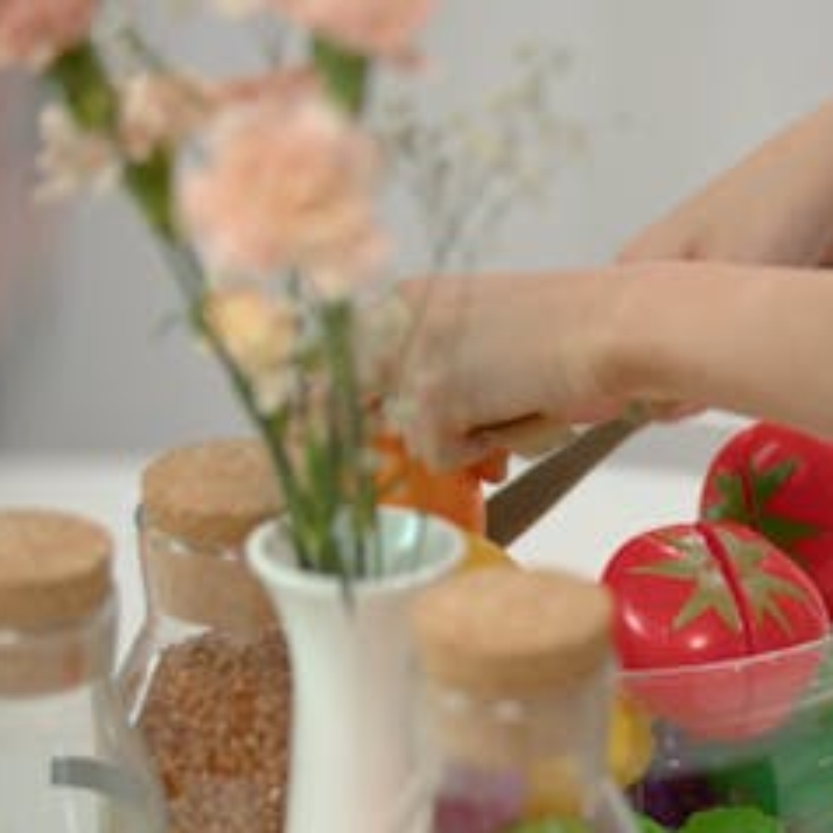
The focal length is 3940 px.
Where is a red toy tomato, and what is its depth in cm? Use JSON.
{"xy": [715, 628], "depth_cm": 119.7}
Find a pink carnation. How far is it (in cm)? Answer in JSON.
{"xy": [288, 194], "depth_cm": 95.2}
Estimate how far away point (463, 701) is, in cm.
100.8
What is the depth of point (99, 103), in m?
1.01
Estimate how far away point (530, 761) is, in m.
1.02
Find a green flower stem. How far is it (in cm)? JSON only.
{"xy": [344, 414], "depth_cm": 104.3}
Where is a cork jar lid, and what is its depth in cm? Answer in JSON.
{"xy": [15, 568], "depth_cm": 104.6}
